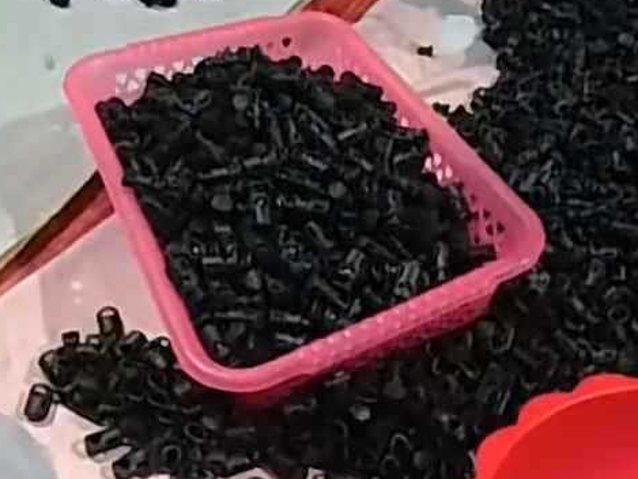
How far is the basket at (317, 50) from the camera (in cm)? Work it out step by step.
Edge pixels: (236, 21), (377, 355)
True size ≈ 23.4 cm
Size in pixels = sqrt((377 - 236)^2 + (355 - 21)^2) = 363 px
Focal length ≈ 870 px
Distance from the camera = focal length * true size / size in pixels = 870 * 23.4 / 363 = 56.1 cm
